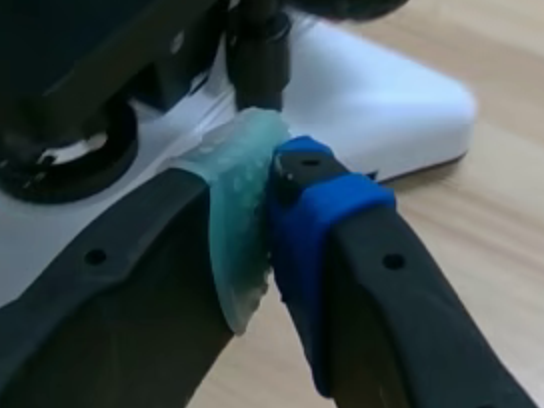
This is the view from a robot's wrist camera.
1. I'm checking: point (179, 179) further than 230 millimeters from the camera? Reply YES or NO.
NO
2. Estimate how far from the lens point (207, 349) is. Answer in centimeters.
Around 11.5 centimeters.
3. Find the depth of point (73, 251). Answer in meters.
0.092 meters from the camera.
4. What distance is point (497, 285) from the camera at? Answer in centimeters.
About 37.9 centimeters.
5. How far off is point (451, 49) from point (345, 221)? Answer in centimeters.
About 42.3 centimeters, straight-line.
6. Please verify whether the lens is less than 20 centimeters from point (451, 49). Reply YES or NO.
NO
